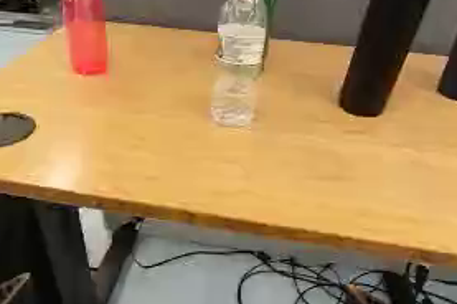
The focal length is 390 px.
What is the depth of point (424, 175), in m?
0.514
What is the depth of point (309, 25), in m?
0.881
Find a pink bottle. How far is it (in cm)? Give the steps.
Position in the image: (81, 0)
Edges: (63, 21), (103, 12)
Size in the image = sqrt((103 - 63)**2 + (21 - 12)**2) = 41 px
Physical size ~ 6.9 cm
Depth = focal length * physical size / size in the image = 390 * 6.9 / 41 = 65.6 cm
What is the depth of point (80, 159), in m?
0.520
